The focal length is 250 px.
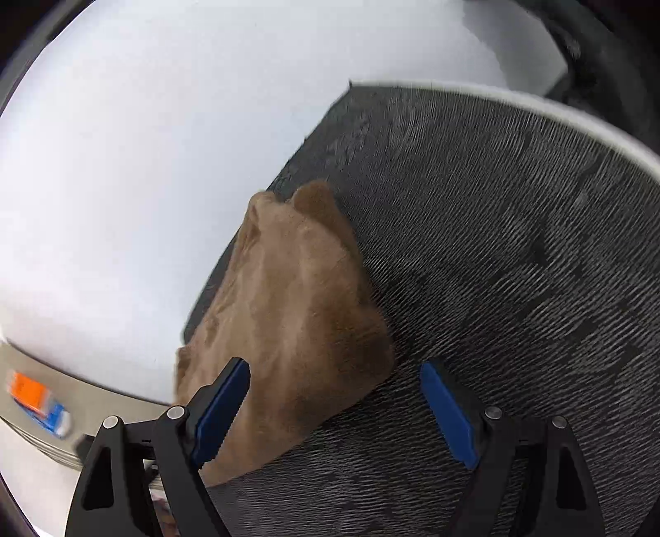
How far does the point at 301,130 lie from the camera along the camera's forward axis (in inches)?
16.08

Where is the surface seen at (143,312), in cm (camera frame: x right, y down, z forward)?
(-53.3, 8.2, 56.3)

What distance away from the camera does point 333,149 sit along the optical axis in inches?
11.02

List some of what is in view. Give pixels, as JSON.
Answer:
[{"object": "towel", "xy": [288, 314]}, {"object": "mat", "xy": [495, 248]}]

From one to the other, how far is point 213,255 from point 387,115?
46.6cm

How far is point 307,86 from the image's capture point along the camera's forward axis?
350mm

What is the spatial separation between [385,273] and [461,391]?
3.53 inches

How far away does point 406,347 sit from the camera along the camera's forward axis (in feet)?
0.41

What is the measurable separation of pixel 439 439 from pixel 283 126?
1.613 ft

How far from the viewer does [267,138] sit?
15.90 inches

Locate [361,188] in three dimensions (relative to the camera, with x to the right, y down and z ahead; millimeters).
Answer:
(24, -80, 205)

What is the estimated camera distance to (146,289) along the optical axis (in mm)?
523

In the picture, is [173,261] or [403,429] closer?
[403,429]

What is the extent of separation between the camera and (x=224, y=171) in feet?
1.38

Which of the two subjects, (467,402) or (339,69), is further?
(339,69)

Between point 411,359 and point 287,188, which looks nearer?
point 411,359

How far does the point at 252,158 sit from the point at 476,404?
49.2 cm

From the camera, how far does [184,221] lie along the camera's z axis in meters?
0.45
